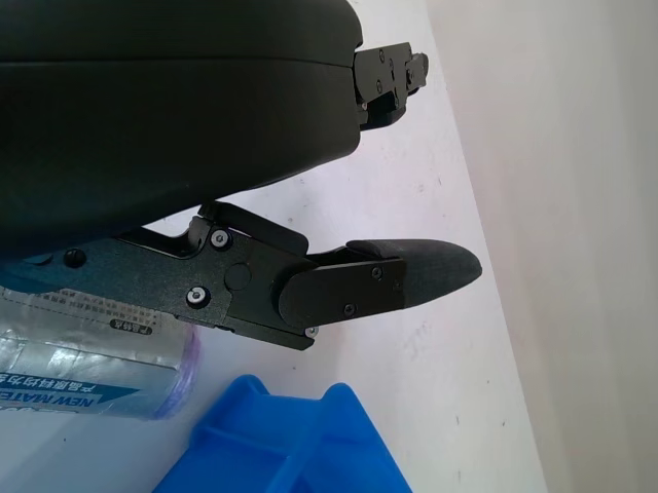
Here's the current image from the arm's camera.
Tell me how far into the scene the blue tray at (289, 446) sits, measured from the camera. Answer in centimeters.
I'd estimate 14.7 cm.

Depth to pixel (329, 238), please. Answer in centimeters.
Its depth is about 26.3 cm.

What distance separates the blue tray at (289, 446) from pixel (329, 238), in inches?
Best guess: 5.5 in.

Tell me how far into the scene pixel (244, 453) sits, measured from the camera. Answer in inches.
About 6.1 in.

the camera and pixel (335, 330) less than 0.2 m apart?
No

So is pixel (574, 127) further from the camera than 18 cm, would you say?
Yes

